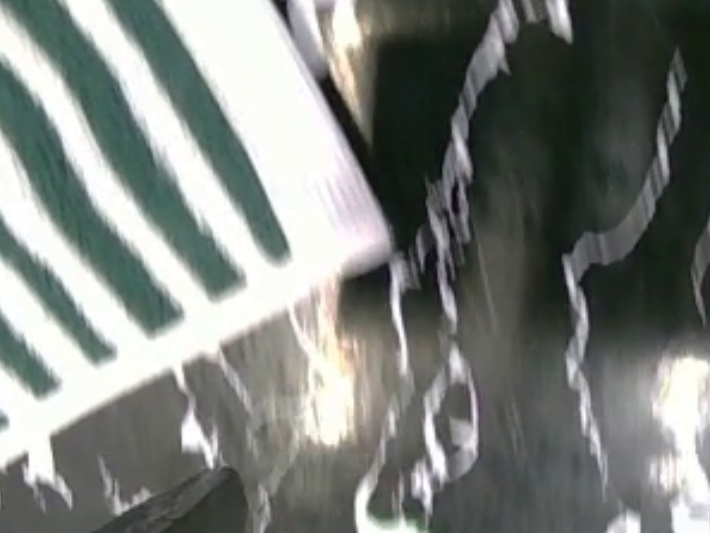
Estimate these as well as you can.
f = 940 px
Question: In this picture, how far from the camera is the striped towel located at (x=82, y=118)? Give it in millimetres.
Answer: roughly 180 mm

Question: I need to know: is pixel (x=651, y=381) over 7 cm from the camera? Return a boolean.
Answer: true

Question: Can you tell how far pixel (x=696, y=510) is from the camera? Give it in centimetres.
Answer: roughly 18.4 cm

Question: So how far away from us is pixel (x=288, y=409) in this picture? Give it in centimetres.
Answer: roughly 19.7 cm

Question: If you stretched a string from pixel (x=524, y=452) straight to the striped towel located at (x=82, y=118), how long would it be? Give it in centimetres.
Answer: roughly 10.6 cm

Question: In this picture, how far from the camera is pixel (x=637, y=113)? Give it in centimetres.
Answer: roughly 16.4 cm

